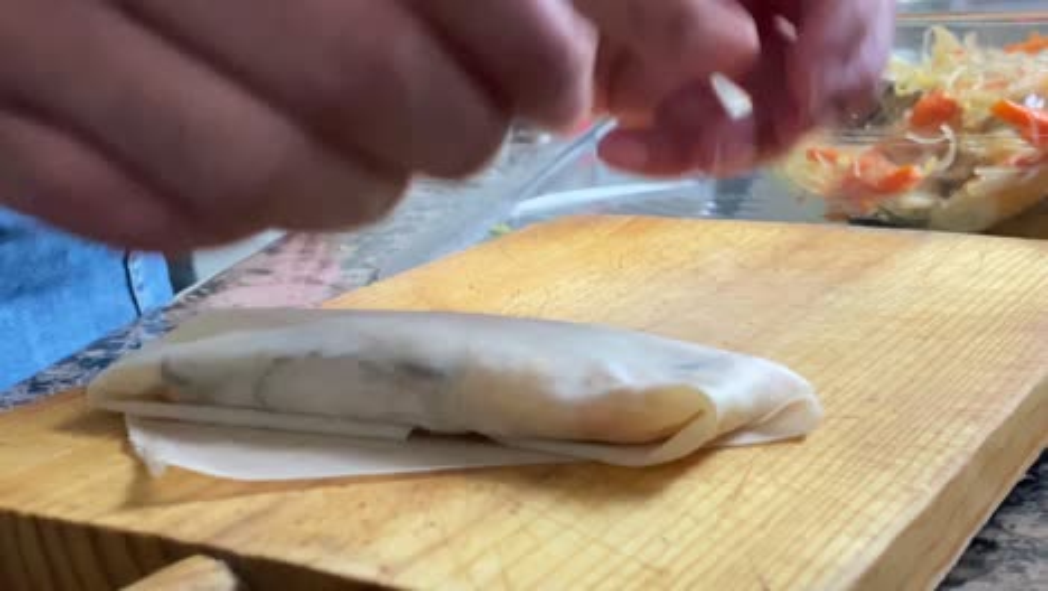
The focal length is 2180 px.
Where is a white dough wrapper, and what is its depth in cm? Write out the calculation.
Position in the image: (444, 390)
Edges: (95, 383), (813, 397)
Apparent span = √((813 - 95)² + (397 - 383)²) = 718 px
Actual span ≈ 13.5 cm
Depth = focal length · actual span / apparent span = 2180 · 13.5 / 718 = 41.0 cm
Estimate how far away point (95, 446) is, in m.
0.422
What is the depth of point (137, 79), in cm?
24.4
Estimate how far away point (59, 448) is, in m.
0.423
